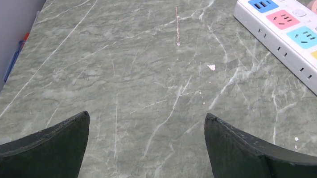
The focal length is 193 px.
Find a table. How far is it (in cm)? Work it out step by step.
Pixel: (144, 74)
Edge pixels: (1, 92), (311, 92)
Size in pixels = 311 - 1 = 310 px
True size ≈ 44.3 cm
Distance = focal length * true size / size in pixels = 193 * 44.3 / 310 = 27.6 cm
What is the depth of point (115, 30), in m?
0.344
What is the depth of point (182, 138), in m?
0.232
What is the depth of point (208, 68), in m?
0.281
